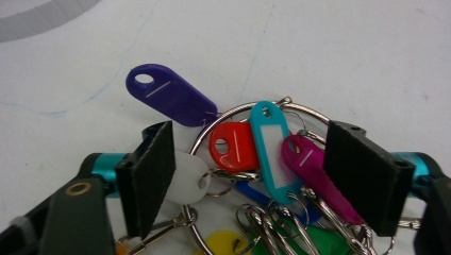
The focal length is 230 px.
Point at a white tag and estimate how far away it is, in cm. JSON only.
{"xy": [186, 176], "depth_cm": 10.2}
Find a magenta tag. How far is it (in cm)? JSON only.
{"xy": [313, 171], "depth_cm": 9.7}
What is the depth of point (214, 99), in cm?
12.8
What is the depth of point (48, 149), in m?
0.116
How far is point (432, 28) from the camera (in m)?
0.150
